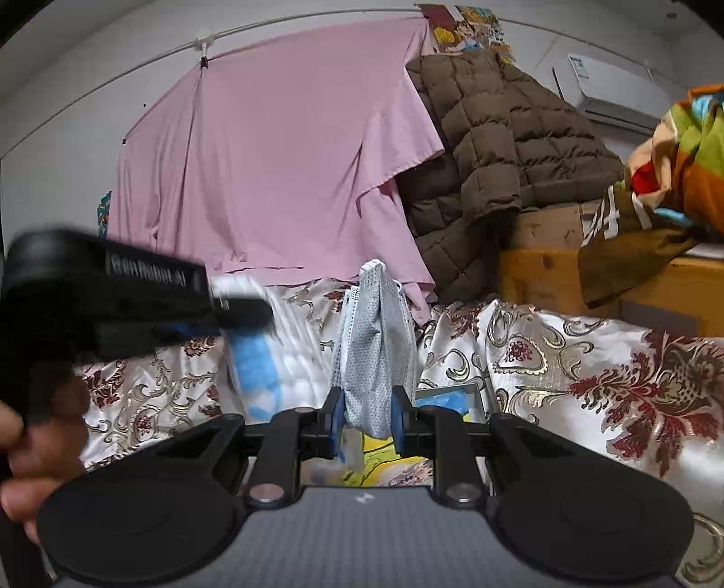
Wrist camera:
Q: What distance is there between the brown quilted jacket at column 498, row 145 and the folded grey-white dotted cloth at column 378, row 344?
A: 56.3 cm
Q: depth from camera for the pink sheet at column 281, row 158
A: 99.8 cm
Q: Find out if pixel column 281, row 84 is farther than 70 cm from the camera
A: yes
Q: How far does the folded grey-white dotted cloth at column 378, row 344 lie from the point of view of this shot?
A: 14.7 cm
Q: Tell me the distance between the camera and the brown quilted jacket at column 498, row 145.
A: 53.6 cm
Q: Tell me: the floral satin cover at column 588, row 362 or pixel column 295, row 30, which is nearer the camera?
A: the floral satin cover at column 588, row 362
